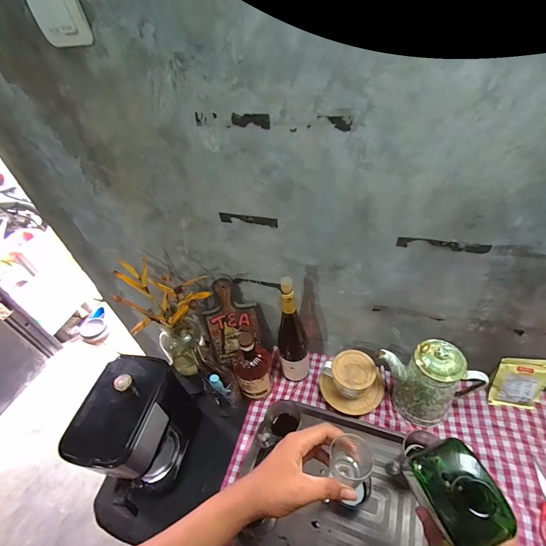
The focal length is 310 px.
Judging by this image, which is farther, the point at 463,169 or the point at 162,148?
the point at 162,148

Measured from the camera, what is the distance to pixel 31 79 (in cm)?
53.0

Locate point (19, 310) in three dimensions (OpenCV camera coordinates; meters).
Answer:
(-1.142, 0.172, 1.425)

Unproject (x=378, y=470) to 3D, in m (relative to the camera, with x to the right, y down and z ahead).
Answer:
(0.220, 0.414, 0.630)

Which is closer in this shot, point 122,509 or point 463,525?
point 463,525

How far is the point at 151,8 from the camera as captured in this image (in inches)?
16.35

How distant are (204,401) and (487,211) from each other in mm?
725

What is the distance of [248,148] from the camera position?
0.51 meters

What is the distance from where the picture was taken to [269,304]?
0.76m

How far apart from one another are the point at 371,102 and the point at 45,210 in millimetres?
797

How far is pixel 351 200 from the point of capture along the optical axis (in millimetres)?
520

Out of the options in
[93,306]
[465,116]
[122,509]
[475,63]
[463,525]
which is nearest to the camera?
[463,525]

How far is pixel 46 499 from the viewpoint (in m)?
1.18

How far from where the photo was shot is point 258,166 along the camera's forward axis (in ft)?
1.72

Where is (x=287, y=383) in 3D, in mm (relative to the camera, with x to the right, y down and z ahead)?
(41, 294, 810)

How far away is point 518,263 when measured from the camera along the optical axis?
503mm

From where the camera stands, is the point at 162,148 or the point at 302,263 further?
the point at 302,263

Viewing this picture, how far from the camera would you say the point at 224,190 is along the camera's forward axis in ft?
1.90

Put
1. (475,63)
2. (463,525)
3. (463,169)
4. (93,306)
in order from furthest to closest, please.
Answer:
(93,306)
(463,169)
(475,63)
(463,525)

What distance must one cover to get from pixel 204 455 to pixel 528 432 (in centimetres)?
69.5

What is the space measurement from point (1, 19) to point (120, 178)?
10.37 inches

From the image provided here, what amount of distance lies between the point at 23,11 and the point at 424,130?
23.26 inches

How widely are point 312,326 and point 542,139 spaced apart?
1.859 feet
